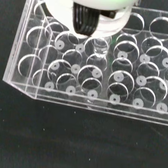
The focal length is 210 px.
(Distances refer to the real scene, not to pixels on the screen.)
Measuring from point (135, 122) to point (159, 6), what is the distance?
0.453 ft

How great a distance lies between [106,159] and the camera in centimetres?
21.4

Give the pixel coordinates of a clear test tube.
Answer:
(100, 49)

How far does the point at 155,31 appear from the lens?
240 millimetres

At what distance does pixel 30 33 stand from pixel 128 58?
0.108 meters

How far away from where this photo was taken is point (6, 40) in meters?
0.253

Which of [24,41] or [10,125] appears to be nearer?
[24,41]

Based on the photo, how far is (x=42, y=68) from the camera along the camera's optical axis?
0.230 m

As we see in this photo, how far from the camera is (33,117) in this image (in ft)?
0.749

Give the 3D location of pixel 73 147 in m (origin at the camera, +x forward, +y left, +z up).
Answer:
(0.218, 0.010, -0.064)

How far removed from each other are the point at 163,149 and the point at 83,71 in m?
0.114

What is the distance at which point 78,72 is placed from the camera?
233 mm

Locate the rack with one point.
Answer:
(75, 99)

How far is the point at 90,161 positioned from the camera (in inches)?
8.42

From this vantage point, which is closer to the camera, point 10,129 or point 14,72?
point 14,72

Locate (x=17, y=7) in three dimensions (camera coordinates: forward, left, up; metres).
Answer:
(0.263, 0.081, 0.093)

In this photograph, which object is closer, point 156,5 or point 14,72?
point 14,72

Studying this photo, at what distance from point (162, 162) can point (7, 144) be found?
15.7 cm

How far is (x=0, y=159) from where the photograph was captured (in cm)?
22.0
